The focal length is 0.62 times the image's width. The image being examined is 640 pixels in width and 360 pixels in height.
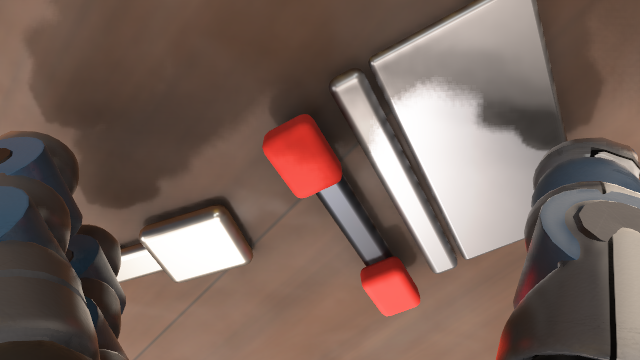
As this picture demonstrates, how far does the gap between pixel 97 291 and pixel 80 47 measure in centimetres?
6.5

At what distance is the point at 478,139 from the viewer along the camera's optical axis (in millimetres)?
125

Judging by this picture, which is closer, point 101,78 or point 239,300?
point 101,78

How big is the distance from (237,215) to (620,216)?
0.110 meters

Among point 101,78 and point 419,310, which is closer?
point 101,78

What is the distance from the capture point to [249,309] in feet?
0.568

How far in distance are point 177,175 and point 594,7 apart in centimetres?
13.1

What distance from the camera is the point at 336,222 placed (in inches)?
5.38

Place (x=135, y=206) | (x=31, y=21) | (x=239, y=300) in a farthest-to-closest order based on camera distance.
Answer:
(x=239, y=300)
(x=135, y=206)
(x=31, y=21)

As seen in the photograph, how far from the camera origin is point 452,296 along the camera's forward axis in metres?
0.172

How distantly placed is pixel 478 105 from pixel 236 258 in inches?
3.74

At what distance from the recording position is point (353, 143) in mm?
129

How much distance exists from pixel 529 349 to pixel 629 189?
0.052 metres

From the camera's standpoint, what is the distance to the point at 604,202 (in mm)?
78

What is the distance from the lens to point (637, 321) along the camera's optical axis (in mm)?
57

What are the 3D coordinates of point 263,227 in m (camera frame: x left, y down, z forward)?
(0.021, 0.017, 0.147)

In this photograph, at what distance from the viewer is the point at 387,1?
105mm

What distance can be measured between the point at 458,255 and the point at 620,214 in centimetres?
8.7

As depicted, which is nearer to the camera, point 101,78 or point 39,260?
point 39,260

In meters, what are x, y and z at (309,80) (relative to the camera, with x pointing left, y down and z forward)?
(0.003, -0.029, 0.117)

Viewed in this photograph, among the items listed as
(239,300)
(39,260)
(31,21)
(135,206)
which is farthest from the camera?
(239,300)

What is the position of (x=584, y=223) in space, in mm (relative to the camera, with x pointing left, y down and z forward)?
(-48, 8, 74)

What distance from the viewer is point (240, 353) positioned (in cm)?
19.1
